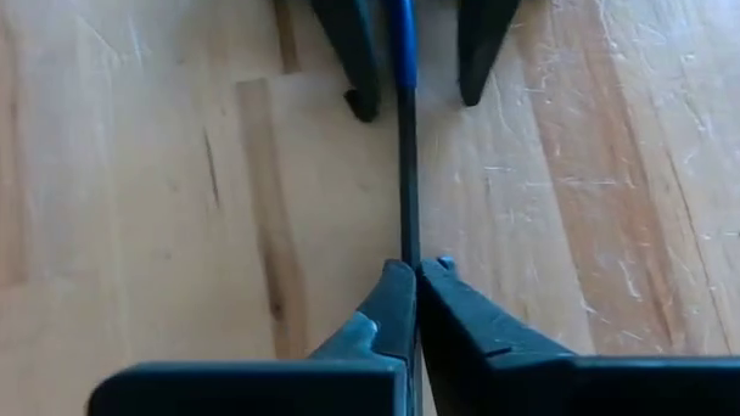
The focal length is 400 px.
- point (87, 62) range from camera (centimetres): 11
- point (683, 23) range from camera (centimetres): 12
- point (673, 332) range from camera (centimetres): 10
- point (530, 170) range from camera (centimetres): 11
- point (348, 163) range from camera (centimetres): 11
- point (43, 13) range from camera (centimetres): 11
